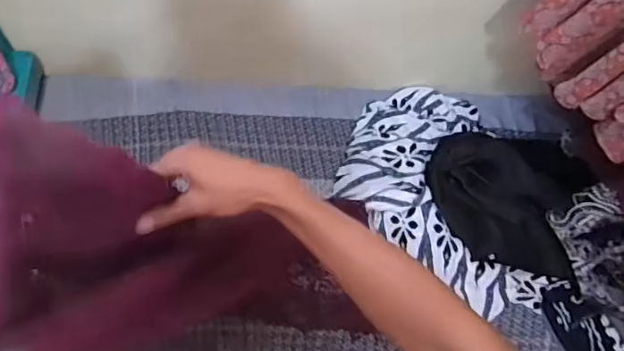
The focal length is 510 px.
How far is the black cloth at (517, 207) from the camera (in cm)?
84.7
